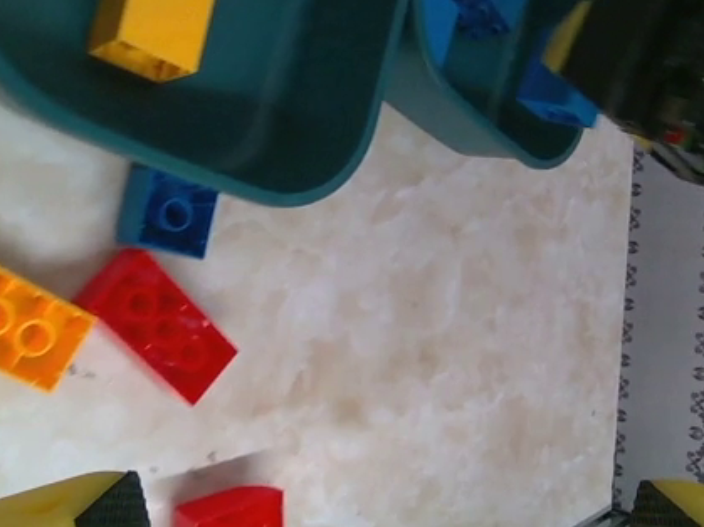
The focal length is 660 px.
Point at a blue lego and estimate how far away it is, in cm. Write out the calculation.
Pixel: (168, 212)
Endpoints: (123, 203), (210, 223)
Size in pixels = √((210 - 123)² + (223 - 203)²) = 89 px
Real size ≈ 3.5 cm
Distance from the camera = focal length · real size / size in pixels = 660 · 3.5 / 89 = 26.0 cm
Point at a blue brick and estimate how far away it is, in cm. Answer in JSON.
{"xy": [441, 10], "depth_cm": 35.3}
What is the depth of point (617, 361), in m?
0.61
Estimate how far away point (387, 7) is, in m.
0.29
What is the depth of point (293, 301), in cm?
34.2
